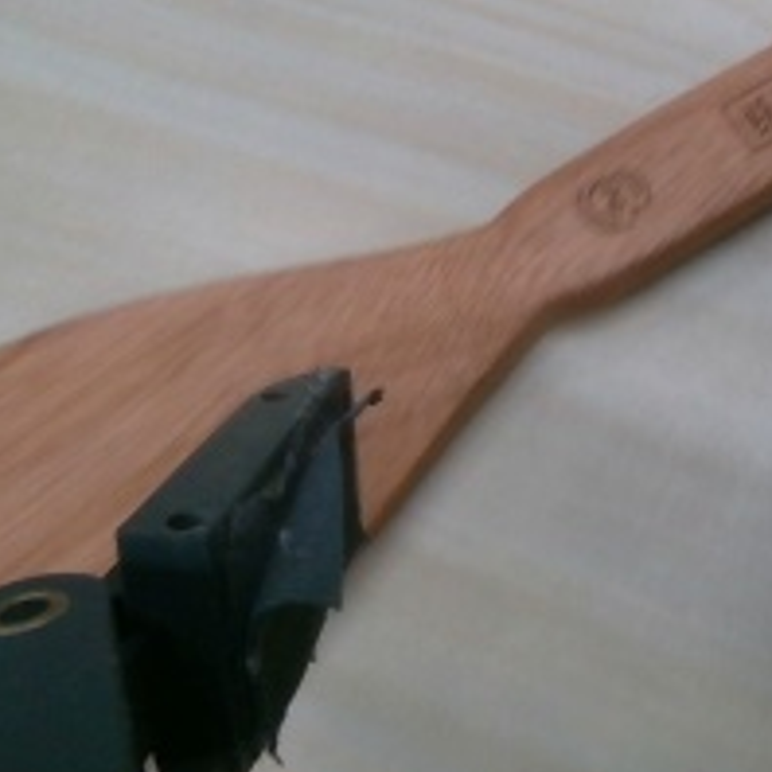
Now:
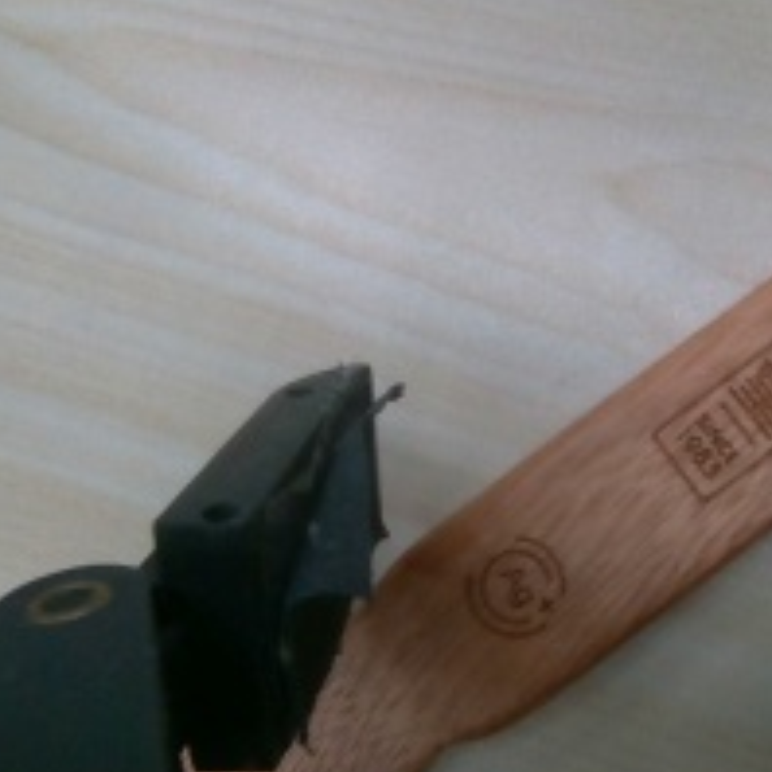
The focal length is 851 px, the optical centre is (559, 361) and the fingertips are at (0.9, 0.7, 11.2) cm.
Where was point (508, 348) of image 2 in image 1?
[616, 75]
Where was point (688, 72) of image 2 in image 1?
out of view
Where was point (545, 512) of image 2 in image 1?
[639, 152]
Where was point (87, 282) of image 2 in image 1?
[312, 38]
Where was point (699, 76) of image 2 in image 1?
out of view
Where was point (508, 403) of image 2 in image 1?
[607, 109]
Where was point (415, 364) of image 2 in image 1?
[545, 86]
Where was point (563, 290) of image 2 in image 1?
[661, 42]
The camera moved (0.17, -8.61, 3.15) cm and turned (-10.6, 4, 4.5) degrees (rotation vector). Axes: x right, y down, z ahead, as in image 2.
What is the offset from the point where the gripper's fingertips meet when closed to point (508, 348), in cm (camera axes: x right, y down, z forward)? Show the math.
In image 1: (616, 75)
Lens distortion: small
With the camera's turn undone = (616, 75) rotated by (10.6, -4, -4.5) degrees = (528, -115)
Parallax in y = -115 − 348 = -463 px
Pixels from centre = -115 − 361 = -476 px
Depth = (focal length × move down − pixels from centre × move ahead) / parallax = (851 × (-8.61) − (-476) × 3.15) / (-463) = (-7327.11 − (-1499.4)) / (-463) = -5827.71 / (-463) = 12.6 cm
Right of the camera = (x − centre x) × depth / focal length = (508 − 559) × 12.6 / 851 = -0.8 cm
Down from the camera = (y − centre y) × depth / focal length = (348 − 361) × 12.6 / 851 = -0.2 cm
Offset = (right, down, depth) − fingertips = (-0.8, -0.2, 12.6) − (0.9, 0.7, 11.2) = (-1.7, -0.9, 1.4) cm
Is that point where the fingertips would close? no
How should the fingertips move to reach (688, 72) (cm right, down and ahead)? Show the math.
In image 1: out of view, so can't triangulate
Depth ≈ 13.1 cm
Right of the camera = (x − centre x) × depth / focal length = (688 − 559) × 13.1 / 851 = 2.0 cm
Down from the camera = (y − centre y) × depth / focal length = (72 − 361) × 13.1 / 851 = -4.4 cm
Offset = (right, down, depth) − fingertips = (2.0, -4.4, 13.1) − (0.9, 0.7, 11.2) = (1.1, -5.1, 1.9) cm
Is that point where the fingertips would close? no
